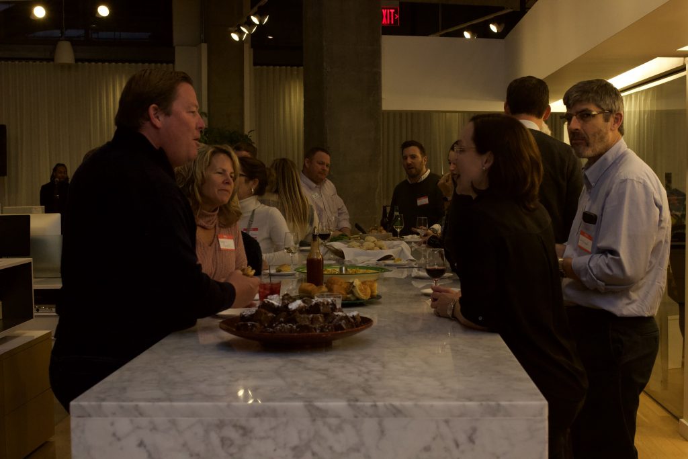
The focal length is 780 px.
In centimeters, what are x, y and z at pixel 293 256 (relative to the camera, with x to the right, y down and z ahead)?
(-23, 12, 349)

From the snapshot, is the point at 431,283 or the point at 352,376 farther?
the point at 431,283

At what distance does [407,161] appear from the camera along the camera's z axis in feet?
22.9

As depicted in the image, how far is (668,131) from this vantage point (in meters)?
4.70

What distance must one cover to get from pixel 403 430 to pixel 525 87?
239cm

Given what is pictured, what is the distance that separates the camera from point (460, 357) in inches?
67.8

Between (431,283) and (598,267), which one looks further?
(431,283)

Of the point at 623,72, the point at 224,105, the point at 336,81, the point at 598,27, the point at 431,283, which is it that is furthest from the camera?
the point at 224,105

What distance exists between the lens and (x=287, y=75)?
14.1m

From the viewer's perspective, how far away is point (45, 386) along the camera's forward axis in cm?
401

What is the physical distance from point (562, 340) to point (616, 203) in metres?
0.80

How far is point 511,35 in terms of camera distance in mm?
7051

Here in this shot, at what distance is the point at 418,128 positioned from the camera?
1320 cm

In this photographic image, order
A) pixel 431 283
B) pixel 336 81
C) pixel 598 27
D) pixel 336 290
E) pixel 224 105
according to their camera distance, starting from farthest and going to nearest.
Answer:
pixel 224 105
pixel 336 81
pixel 598 27
pixel 431 283
pixel 336 290

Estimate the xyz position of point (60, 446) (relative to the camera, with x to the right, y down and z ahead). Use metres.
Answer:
(-1.50, 1.15, 4.10)

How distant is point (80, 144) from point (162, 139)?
12547mm

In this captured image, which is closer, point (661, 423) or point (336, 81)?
point (661, 423)

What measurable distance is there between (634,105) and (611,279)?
3.10 m

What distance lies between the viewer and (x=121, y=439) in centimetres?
141

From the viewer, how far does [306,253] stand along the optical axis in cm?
420

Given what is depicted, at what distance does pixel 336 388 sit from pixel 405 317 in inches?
30.5

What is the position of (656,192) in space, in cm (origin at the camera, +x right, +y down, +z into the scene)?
(107, -13, 265)

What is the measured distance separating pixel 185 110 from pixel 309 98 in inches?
218
